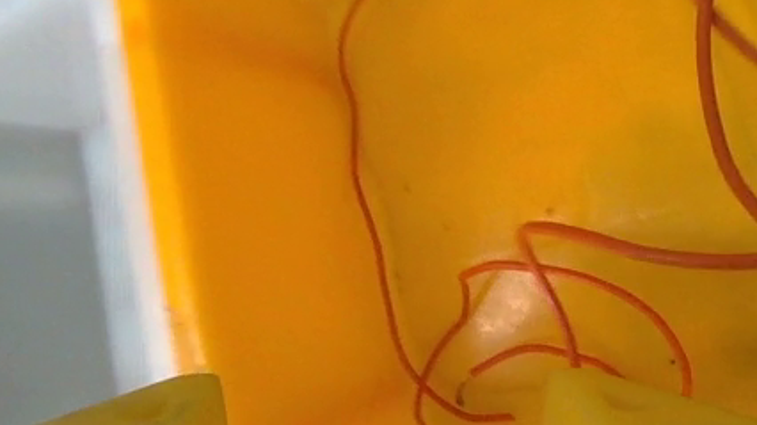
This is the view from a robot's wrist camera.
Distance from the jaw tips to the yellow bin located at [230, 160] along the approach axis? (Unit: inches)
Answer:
2.6 inches ahead.
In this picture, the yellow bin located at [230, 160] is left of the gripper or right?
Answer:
Should be left.
